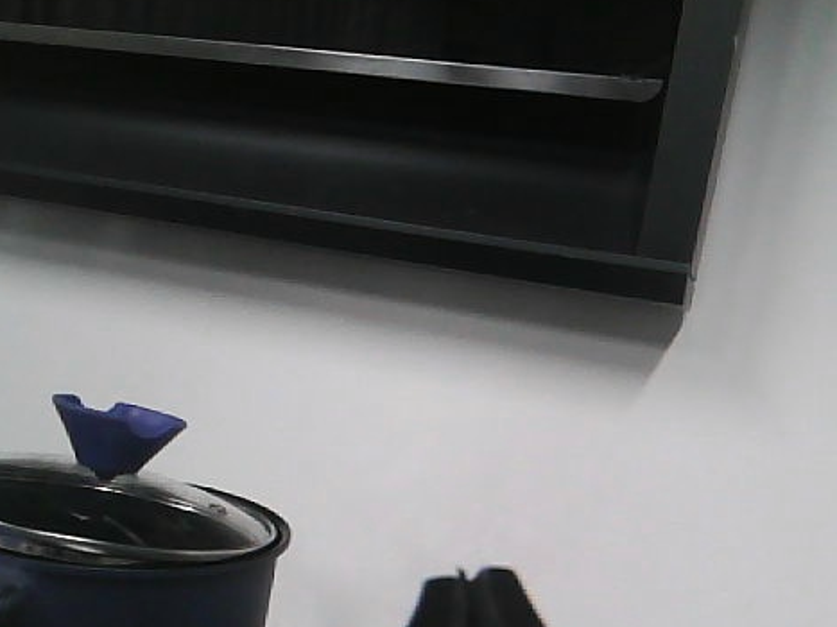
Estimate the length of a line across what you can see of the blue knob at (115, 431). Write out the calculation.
True size ≈ 3.7 cm
Opposite edges: (109, 478), (120, 402)
Size in the image = sqrt((120 - 109)^2 + (478 - 402)^2) = 77 px
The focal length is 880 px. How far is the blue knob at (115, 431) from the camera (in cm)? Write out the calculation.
Distance = focal length * true size / size in the image = 880 * 3.7 / 77 = 42.3 cm
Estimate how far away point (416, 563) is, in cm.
66.8
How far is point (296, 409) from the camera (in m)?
0.699
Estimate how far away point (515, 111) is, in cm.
60.2
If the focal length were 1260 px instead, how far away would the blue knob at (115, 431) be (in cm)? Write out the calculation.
Distance = focal length * true size / size in the image = 1260 * 3.7 / 77 = 60.5 cm
